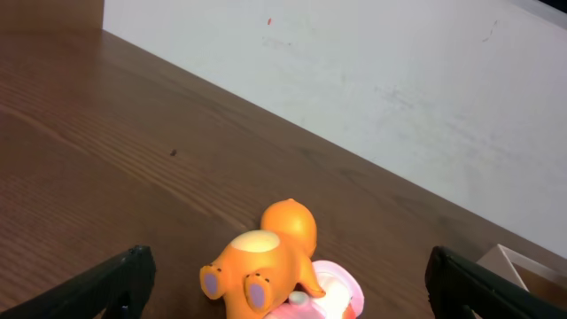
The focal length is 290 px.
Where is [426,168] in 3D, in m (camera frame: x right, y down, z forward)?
(0.296, 0.018, 0.604)

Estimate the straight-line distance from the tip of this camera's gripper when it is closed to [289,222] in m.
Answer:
0.19

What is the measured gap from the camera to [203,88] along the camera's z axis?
602mm

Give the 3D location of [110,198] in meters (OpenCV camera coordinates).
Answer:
(-0.181, 0.040, 0.294)

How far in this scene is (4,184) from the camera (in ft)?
0.86

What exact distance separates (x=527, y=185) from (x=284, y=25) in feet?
1.89

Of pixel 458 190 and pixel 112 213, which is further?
pixel 458 190

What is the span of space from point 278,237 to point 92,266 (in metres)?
0.15

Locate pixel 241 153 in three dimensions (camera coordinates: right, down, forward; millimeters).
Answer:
(-71, -10, 457)

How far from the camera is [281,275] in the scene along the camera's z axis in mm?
214

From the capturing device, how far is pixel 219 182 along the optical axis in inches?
14.96

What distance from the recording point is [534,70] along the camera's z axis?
481mm

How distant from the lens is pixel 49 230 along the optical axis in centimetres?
24.3

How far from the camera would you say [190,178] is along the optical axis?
0.37m

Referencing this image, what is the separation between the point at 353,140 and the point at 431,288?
542mm

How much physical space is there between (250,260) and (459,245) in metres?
0.43

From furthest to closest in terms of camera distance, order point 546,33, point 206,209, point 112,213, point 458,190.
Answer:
1. point 458,190
2. point 546,33
3. point 206,209
4. point 112,213

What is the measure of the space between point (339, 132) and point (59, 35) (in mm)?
580

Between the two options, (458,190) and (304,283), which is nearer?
(304,283)

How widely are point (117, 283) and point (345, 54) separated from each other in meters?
0.54

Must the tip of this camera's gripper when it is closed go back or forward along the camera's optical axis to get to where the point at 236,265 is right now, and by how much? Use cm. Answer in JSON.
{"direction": "forward", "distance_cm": 12.0}

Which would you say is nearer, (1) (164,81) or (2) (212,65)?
(1) (164,81)

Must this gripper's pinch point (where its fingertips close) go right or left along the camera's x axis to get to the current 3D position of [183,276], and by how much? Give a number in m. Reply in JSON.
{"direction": "left", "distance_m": 0.091}

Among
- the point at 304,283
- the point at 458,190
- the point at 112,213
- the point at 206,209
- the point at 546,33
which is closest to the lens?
the point at 304,283

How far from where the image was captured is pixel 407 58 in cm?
51.8

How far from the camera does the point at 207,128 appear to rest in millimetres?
481

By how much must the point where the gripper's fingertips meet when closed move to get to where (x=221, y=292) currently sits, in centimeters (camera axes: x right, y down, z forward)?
(-4.7, 6.6, 11.9)
